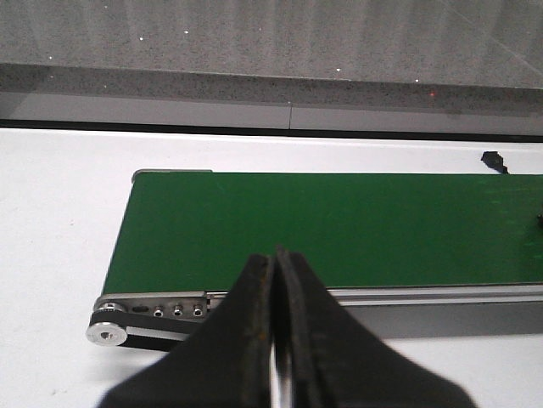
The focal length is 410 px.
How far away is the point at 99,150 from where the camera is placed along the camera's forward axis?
1.864 feet

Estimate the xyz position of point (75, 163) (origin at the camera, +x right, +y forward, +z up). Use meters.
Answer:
(-0.254, 0.540, 0.028)

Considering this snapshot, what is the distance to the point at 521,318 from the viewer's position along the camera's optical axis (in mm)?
394

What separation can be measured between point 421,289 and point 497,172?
335 millimetres

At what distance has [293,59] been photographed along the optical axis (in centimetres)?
61.5

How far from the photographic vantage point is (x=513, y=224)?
400 mm

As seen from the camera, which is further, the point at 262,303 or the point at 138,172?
the point at 138,172

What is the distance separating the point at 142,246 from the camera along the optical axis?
34.8cm

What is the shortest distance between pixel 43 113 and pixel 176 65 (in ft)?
0.662

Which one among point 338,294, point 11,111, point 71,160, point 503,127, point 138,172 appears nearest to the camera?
point 338,294

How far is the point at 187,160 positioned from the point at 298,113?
174 millimetres

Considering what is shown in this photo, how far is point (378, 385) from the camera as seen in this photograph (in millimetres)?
59

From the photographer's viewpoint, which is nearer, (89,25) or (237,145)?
(237,145)

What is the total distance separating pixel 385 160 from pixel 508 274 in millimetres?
271

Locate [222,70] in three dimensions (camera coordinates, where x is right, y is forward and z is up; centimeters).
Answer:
(-6.7, 56.7, 15.5)

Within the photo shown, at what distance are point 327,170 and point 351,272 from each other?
0.245 meters

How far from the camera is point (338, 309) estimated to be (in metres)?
0.085

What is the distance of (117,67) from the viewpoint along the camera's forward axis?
552mm

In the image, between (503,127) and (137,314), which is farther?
(503,127)

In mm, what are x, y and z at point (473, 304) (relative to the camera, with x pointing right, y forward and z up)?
(168, 350, -100)

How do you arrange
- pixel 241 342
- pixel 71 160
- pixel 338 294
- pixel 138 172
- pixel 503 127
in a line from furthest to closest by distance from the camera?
pixel 503 127, pixel 71 160, pixel 138 172, pixel 338 294, pixel 241 342

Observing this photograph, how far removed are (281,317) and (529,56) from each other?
762 mm

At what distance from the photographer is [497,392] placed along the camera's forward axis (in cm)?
34.0
